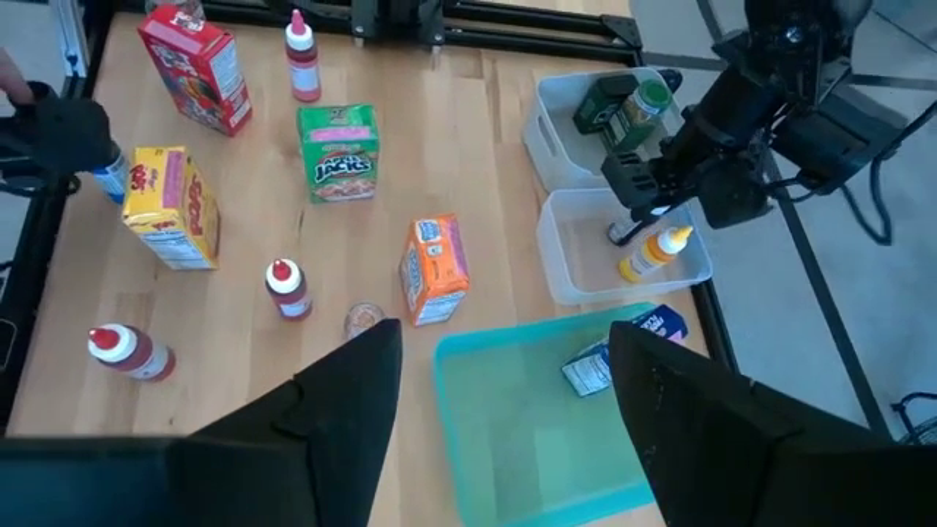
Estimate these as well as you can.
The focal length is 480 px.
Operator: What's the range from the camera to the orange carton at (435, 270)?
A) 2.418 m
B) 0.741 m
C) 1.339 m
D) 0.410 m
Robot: D) 0.410 m
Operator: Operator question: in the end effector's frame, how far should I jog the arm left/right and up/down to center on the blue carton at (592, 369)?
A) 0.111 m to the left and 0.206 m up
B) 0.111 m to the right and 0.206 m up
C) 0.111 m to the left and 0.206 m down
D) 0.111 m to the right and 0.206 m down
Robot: D) 0.111 m to the right and 0.206 m down
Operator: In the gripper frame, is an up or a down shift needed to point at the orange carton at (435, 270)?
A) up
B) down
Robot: B) down
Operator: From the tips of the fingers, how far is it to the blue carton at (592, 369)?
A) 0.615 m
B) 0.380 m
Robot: B) 0.380 m
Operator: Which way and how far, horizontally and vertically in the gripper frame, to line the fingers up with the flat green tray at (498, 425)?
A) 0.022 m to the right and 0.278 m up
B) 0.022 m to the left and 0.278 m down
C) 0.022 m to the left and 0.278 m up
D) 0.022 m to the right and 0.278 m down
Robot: D) 0.022 m to the right and 0.278 m down
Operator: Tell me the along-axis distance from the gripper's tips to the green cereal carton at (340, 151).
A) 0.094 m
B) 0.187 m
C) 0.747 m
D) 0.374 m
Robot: D) 0.374 m
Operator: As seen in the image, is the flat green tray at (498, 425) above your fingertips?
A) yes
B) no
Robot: B) no
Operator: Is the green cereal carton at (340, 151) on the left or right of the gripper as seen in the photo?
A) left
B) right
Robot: A) left
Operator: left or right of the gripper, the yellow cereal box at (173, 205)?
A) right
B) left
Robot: B) left
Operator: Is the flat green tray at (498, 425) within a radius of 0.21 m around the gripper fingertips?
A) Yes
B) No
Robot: B) No
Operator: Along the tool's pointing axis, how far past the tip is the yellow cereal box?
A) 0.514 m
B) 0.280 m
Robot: B) 0.280 m
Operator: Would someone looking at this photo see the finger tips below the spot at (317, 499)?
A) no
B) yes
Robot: A) no
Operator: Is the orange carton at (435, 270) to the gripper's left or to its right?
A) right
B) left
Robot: B) left
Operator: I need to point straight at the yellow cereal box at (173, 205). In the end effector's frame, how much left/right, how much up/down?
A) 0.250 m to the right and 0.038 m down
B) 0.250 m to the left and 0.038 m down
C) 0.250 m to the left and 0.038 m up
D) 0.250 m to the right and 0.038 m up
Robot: B) 0.250 m to the left and 0.038 m down
